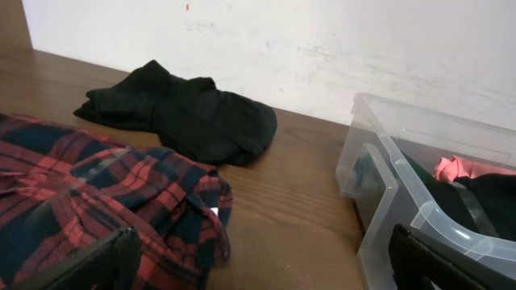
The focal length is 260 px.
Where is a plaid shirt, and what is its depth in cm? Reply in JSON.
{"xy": [86, 186], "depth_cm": 23.8}
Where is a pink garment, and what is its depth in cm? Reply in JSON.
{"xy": [454, 168], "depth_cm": 39.9}
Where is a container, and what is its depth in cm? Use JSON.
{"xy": [395, 127], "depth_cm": 40.2}
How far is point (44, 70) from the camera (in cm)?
51.8
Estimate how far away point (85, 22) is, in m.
0.563
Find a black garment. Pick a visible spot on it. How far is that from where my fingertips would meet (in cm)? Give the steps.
Where the fingertips would meet: at (257, 238), depth ≈ 9.5 cm
Black garment: at (212, 124), depth ≈ 40.4 cm
Ahead = object depth − fingertip depth = 40.4 − 9.5 = 30.9 cm
Right of the fingertips ≈ -7.3 cm
Down from the fingertips ≈ -6.7 cm
Total distance = √(ahead² + right² + down²) = √(30.9² + (-7.3)² + (-6.7)²) = 32.4 cm
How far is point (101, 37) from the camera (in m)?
0.576
